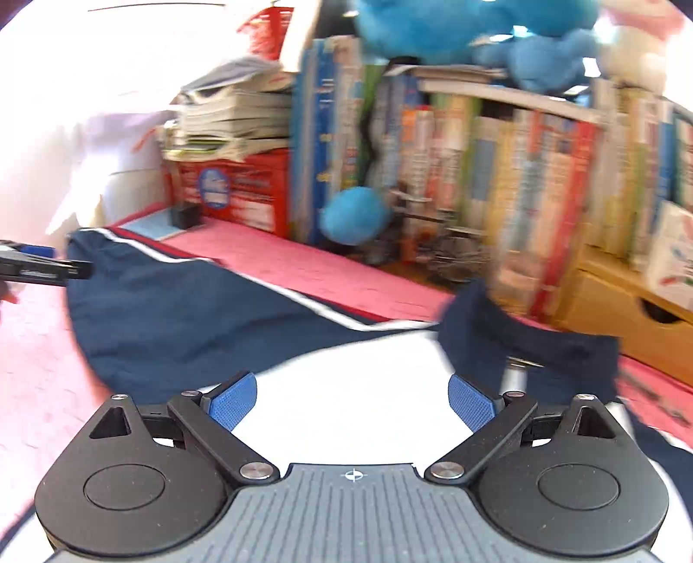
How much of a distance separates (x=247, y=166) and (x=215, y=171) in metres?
0.091

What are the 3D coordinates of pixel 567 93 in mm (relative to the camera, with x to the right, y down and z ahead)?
(232, -222, 245)

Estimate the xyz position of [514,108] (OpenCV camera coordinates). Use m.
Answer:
(0.180, -0.212, 0.289)

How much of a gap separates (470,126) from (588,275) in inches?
8.12

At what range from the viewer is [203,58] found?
0.545m

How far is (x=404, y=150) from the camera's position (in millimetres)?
360

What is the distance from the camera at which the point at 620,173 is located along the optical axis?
25.8cm

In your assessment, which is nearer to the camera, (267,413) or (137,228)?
(267,413)

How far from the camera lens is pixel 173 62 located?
49.1cm

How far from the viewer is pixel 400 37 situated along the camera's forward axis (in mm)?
285

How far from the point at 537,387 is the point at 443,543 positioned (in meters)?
0.233

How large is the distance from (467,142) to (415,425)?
301 mm

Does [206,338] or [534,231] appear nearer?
[206,338]

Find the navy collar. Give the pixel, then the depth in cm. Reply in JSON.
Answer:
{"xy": [519, 342], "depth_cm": 26.5}

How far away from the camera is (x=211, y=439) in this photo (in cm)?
6.5

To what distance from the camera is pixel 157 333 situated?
9.90 inches

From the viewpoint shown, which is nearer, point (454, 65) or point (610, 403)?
point (610, 403)

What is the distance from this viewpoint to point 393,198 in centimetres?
38.3
